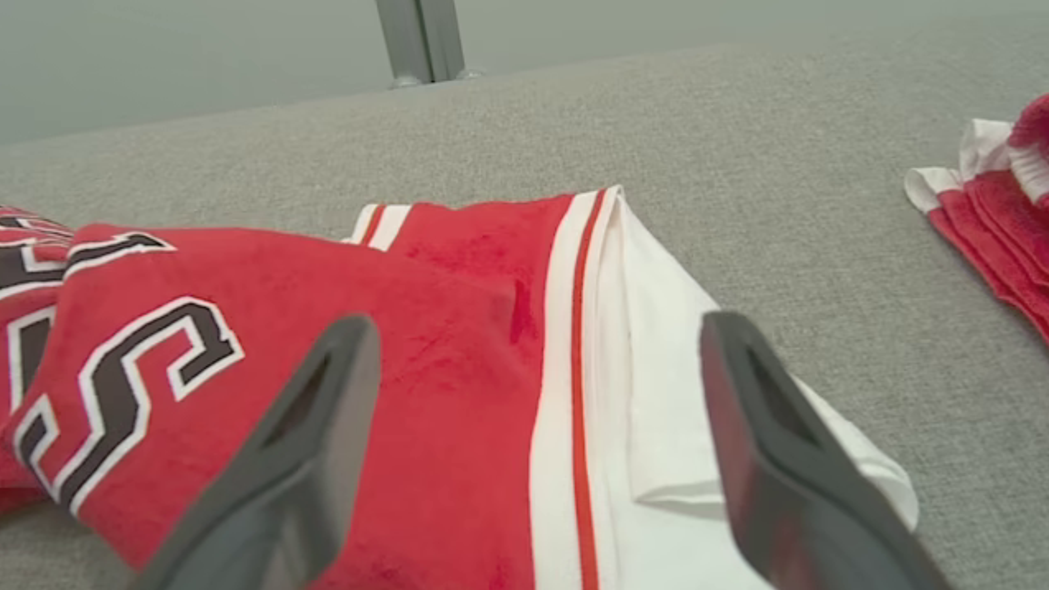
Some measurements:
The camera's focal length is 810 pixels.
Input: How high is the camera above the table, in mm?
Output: approximately 183 mm
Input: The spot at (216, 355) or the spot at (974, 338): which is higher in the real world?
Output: the spot at (216, 355)
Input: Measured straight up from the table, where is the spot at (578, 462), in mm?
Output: approximately 23 mm
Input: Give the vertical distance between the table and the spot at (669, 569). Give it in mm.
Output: approximately 21 mm
